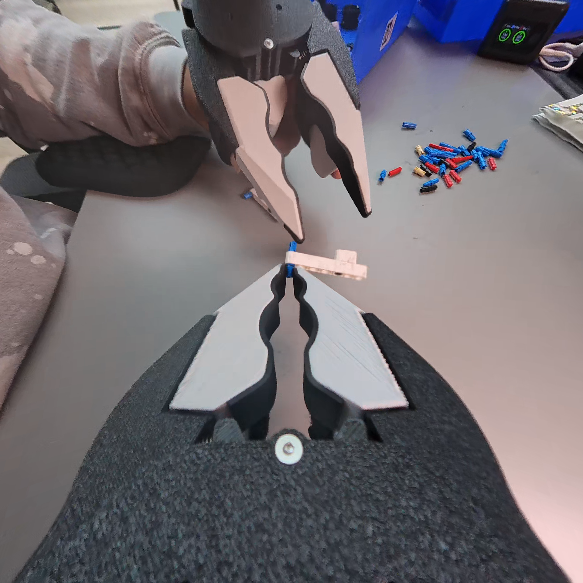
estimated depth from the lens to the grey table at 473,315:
189mm
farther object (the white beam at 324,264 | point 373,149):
Point 373,149
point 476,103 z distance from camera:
315mm
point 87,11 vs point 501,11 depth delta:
1910mm
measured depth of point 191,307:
196mm
